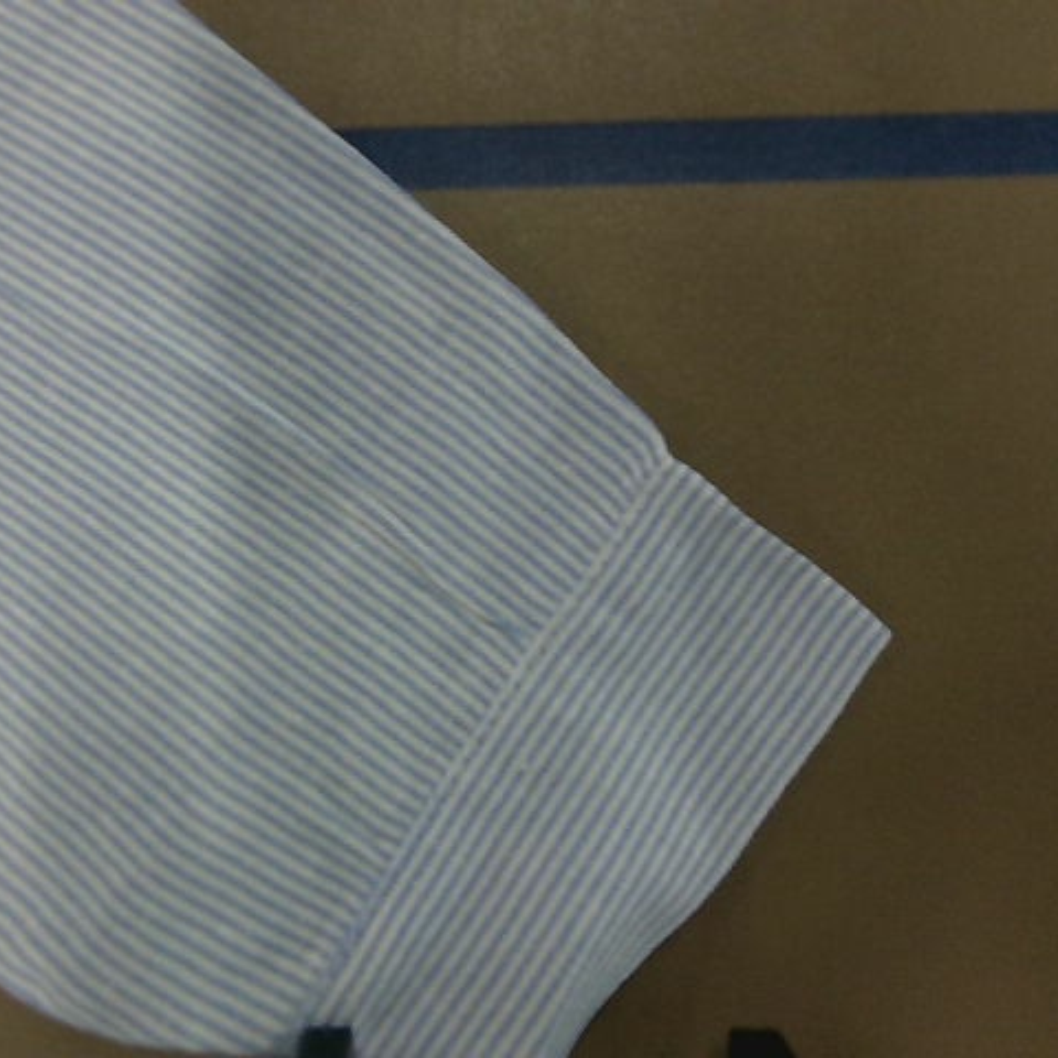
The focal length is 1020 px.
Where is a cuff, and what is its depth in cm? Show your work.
Pixel: (629, 730)
Edges: (481, 731), (708, 891)
Apparent size = √((708 − 481)² + (891 − 731)²) = 278 px
Real size ≈ 4.2 cm
Depth = focal length × real size ÷ apparent size = 1020 × 4.2 ÷ 278 = 15.4 cm
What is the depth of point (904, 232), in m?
0.157
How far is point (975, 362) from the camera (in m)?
0.156
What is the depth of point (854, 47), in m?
0.158
